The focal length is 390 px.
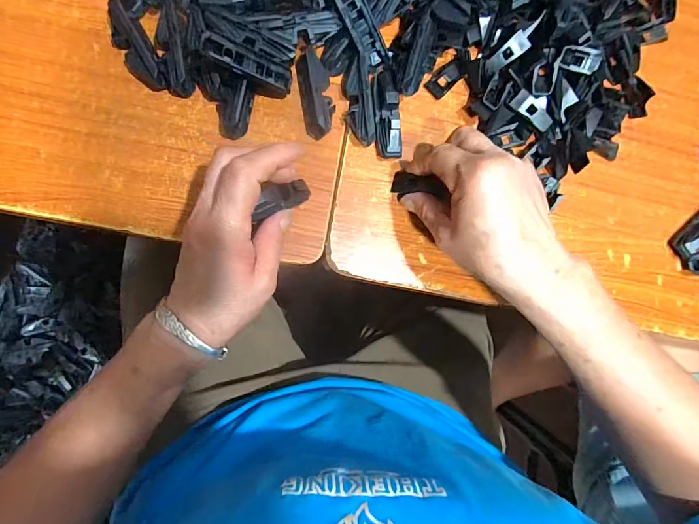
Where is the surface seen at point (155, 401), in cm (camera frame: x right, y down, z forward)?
(-12.3, 8.8, 24.1)

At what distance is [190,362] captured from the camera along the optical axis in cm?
25.3

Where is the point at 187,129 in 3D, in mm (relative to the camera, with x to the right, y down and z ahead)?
(-133, -108, 308)

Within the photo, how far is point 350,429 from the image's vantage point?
1.022ft

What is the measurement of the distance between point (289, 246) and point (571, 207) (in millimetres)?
257

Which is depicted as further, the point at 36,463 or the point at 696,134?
the point at 696,134

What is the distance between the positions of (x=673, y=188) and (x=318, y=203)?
0.350 metres

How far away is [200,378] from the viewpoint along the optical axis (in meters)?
0.377

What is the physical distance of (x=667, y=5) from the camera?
40.3cm

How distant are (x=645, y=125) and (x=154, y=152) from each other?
0.453m

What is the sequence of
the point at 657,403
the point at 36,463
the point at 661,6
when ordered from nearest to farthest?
1. the point at 36,463
2. the point at 657,403
3. the point at 661,6

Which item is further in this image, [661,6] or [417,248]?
[661,6]

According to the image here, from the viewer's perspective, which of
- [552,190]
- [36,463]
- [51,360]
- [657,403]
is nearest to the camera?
[36,463]

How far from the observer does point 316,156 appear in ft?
1.066

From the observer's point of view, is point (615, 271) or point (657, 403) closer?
point (657, 403)

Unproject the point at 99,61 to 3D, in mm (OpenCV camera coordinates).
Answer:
(-203, -163, 299)

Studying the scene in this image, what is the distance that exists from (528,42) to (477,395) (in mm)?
375

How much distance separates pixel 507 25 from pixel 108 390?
431 millimetres

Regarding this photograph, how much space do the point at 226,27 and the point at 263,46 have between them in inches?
1.23

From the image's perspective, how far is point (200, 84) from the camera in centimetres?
30.9

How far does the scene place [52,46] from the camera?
292mm

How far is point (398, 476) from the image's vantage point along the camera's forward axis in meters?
0.242

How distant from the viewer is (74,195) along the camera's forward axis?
0.287 m
